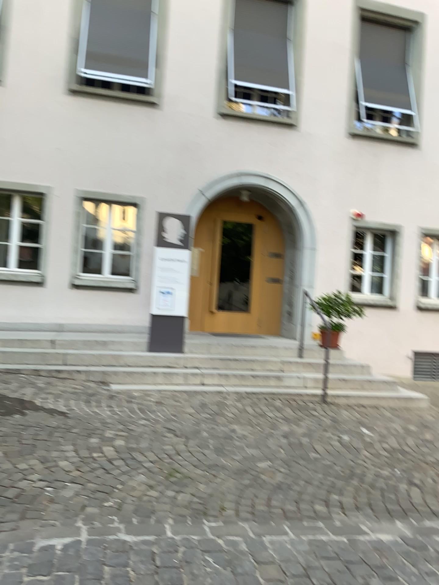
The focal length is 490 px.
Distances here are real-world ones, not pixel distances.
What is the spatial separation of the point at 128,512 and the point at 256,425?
212 centimetres

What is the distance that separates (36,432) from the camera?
4.06 m

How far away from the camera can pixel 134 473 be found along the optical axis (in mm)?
3484

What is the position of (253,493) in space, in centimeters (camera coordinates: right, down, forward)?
(24, 141, 331)

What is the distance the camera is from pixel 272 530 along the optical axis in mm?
2811

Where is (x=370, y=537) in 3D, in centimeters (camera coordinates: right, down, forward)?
(88, 145, 282)

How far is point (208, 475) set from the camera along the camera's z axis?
11.7ft

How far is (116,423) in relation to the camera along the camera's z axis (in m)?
4.54

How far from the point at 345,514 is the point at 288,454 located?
101 centimetres

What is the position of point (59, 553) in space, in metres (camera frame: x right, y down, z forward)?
(-0.78, 1.31, 2.39)

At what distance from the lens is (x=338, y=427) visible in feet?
16.1

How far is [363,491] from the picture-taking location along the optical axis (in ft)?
11.5

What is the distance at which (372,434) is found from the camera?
4.80 meters

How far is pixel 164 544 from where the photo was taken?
2.55m
